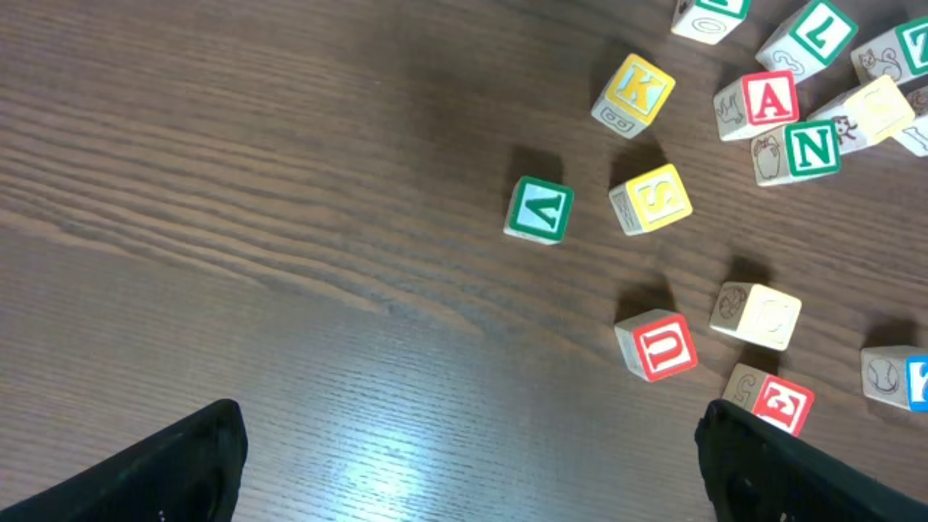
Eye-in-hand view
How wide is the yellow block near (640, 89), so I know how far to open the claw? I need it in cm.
Roughly 3.0 cm
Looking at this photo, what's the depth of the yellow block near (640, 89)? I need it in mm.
Roughly 258 mm
